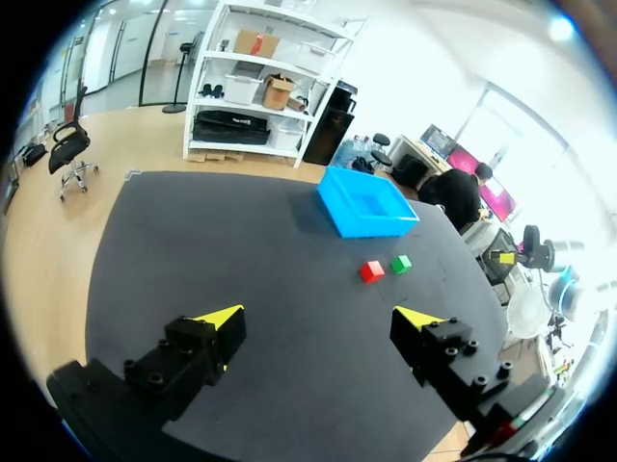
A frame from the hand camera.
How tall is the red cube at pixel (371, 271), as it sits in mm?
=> ~28 millimeters
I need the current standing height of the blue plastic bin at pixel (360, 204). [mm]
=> ~73 millimeters
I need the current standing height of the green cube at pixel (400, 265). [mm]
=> ~29 millimeters
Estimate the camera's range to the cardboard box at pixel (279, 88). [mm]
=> ~1196 millimeters
